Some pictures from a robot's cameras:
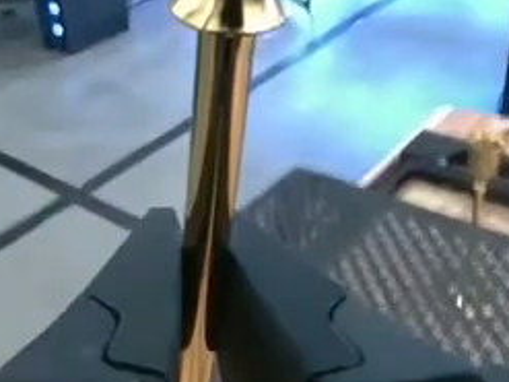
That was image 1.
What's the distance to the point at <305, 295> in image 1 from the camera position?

About 0.08 metres

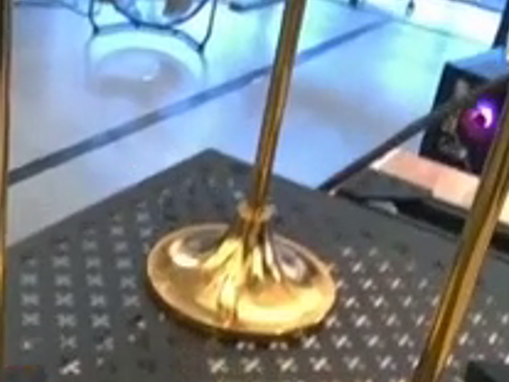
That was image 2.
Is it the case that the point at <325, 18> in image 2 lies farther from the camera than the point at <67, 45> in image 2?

Yes

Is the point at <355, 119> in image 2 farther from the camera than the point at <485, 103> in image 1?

Yes

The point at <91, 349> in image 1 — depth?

About 0.06 metres

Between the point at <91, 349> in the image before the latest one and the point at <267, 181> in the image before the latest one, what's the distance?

About 2.32 metres

